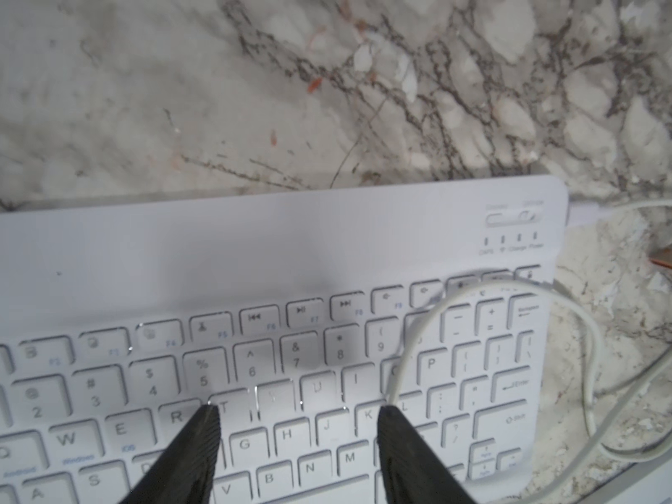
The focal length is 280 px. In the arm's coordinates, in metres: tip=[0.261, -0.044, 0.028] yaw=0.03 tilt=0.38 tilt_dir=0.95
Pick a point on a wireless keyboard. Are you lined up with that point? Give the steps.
Wireless keyboard: at (282, 253)
Spot straight below the gripper: (285, 386)
Error right in the picture ≈ -0.001 m
Error up in the picture ≈ 0.050 m
Picture right, in the arm's axes = (cos(yaw), sin(yaw)) = (cos(0.03), sin(0.03)) = (1.000, 0.030)
Picture up, in the arm's axes = (-sin(yaw), cos(yaw)) = (-0.030, 1.000)
Move = error right * picture right + error up * picture up = -0.001 * (1.000, 0.030) + 0.050 * (-0.030, 1.000) = (-0.003, 0.050) m
New position = tip + move = (0.261, -0.044) + (-0.003, 0.050) = (0.258, 0.006) m
Length of the move = sqrt((-0.003)^2 + 0.050^2) = 0.050 m
Lined up (within 0.02 m)? 0.050 >= 0.02, so no
